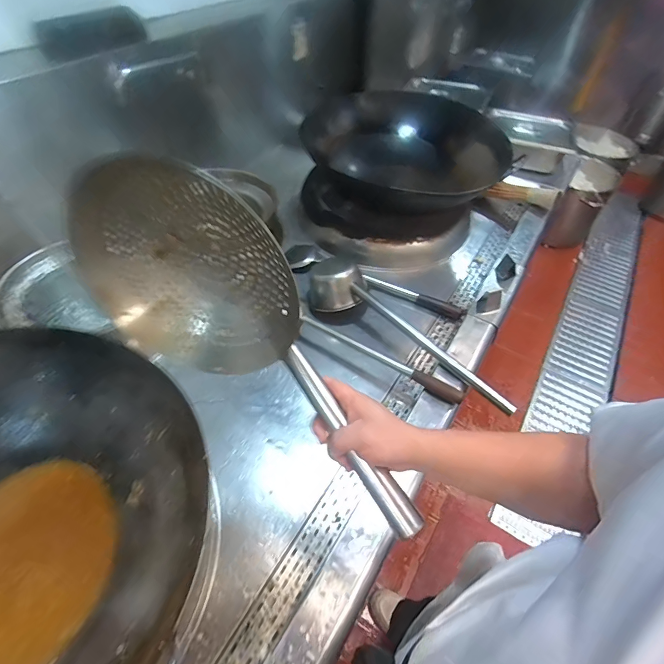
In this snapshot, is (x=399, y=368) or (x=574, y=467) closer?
(x=574, y=467)

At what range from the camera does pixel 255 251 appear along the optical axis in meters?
0.46

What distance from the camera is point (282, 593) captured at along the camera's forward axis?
24.79 inches

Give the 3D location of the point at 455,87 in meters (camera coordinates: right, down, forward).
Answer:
(0.446, -0.885, 1.436)

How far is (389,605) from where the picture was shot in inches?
44.78

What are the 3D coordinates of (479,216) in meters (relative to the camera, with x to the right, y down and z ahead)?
(0.469, -0.366, 1.259)

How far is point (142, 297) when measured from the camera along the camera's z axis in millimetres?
519

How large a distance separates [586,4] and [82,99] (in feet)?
7.86

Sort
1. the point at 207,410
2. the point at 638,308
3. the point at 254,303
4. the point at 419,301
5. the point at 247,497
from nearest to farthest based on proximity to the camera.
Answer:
1. the point at 254,303
2. the point at 247,497
3. the point at 207,410
4. the point at 419,301
5. the point at 638,308

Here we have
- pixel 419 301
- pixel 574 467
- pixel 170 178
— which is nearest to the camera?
pixel 574 467

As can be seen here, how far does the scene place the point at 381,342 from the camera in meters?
0.97

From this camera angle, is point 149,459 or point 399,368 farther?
point 399,368

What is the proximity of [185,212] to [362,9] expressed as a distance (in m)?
1.56

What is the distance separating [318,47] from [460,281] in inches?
40.24

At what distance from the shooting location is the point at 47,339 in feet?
2.03

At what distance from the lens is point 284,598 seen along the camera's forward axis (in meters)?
0.62

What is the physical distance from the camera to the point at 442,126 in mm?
1181

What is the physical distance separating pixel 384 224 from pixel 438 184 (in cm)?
24.8

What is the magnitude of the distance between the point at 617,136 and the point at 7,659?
2.89 meters

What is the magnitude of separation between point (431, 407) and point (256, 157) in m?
1.46

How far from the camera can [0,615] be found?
49.6 centimetres

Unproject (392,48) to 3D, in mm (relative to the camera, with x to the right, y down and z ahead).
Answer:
(239, -1122, 1572)

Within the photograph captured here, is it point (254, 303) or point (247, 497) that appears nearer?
point (254, 303)
